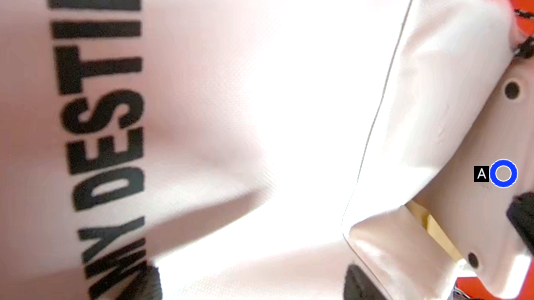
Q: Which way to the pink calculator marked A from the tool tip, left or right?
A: right
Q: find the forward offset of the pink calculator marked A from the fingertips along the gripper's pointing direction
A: 6.3cm
